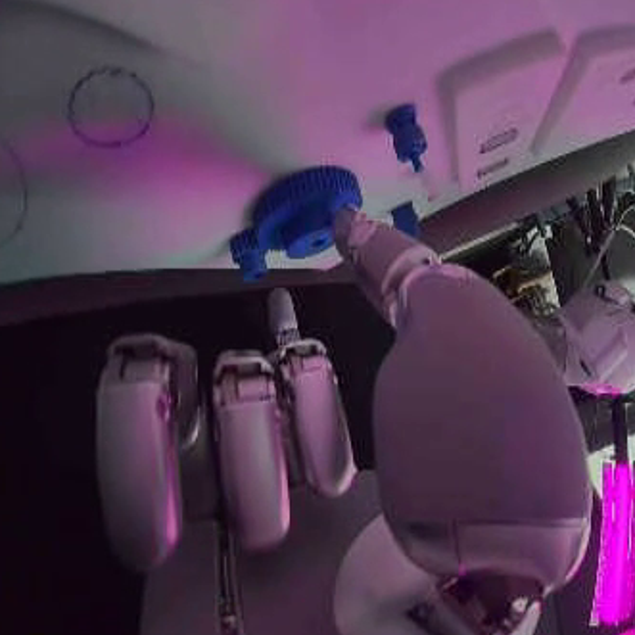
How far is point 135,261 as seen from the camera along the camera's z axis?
11.7 centimetres

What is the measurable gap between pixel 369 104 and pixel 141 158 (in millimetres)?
80

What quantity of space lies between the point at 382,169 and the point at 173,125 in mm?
107

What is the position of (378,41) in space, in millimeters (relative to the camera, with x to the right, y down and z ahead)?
(15, -65, 58)

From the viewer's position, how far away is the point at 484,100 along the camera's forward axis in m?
0.079

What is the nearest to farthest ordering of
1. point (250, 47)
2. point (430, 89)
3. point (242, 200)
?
1. point (250, 47)
2. point (430, 89)
3. point (242, 200)

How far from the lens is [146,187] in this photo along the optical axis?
0.080 m

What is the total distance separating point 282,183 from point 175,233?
0.181 ft

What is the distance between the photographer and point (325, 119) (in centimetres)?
8.6

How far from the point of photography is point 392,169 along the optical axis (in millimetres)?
134

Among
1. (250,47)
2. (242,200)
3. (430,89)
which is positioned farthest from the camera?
(242,200)

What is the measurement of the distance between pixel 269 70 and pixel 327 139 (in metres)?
0.041

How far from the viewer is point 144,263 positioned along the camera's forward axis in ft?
0.408

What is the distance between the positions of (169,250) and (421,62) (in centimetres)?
13.2

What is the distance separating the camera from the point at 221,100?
64 millimetres

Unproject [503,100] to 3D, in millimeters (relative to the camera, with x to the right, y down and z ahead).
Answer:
(78, -79, 79)

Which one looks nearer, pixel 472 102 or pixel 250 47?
pixel 250 47

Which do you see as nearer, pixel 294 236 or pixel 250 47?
pixel 250 47

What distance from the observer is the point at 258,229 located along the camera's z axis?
125 mm

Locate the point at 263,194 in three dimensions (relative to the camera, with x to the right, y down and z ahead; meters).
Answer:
(-0.026, -0.046, 0.118)

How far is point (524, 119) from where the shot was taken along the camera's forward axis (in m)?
0.095

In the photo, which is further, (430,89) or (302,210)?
(302,210)
